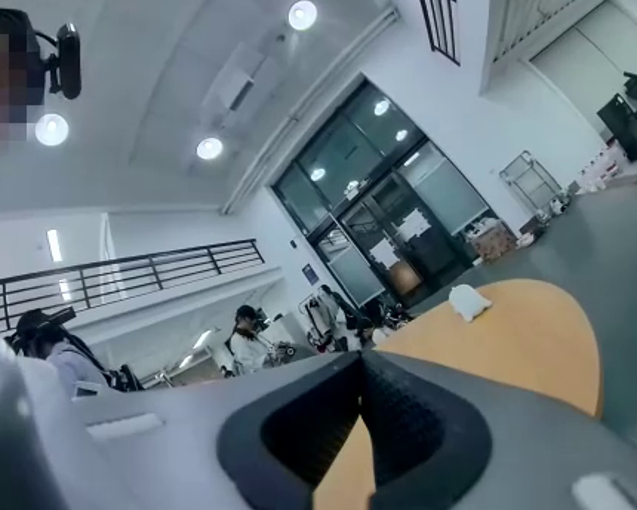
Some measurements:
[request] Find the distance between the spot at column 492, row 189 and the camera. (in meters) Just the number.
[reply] 2.76
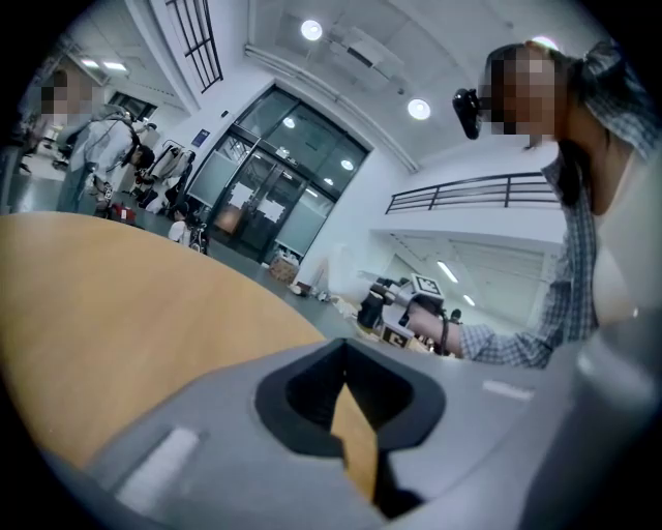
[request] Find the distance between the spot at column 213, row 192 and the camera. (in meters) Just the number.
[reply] 2.86
